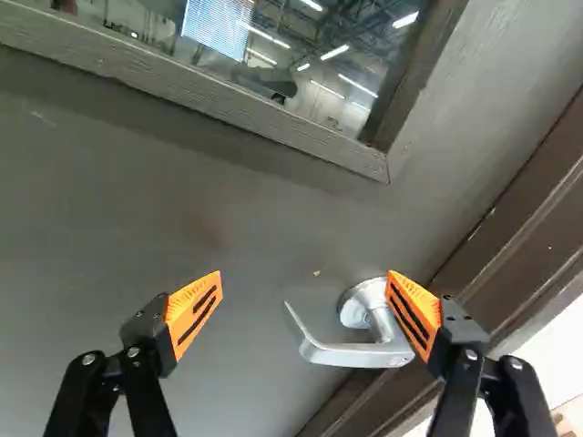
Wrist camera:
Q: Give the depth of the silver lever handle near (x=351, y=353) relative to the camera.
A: 19.4 centimeters
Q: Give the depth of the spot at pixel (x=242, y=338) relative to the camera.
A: 25.9 centimeters
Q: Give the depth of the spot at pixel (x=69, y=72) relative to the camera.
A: 11.9 centimeters
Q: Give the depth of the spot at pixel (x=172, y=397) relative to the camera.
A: 29.3 centimeters
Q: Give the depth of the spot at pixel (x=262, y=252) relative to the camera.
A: 20.4 centimeters
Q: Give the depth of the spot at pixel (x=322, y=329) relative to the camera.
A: 27.9 centimeters
